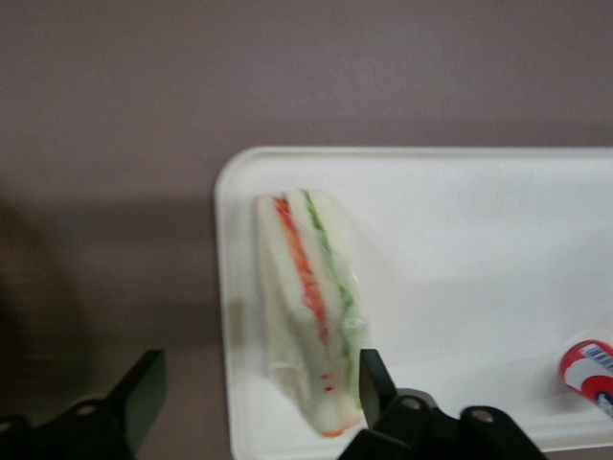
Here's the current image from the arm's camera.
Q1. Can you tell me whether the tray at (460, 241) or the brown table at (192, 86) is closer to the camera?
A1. the brown table

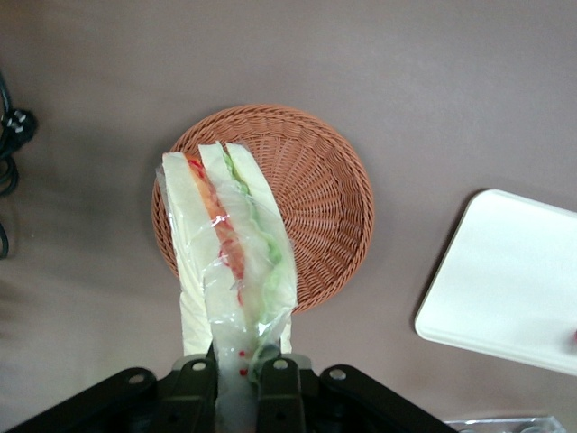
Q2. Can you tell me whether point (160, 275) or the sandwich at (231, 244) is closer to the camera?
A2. the sandwich at (231, 244)

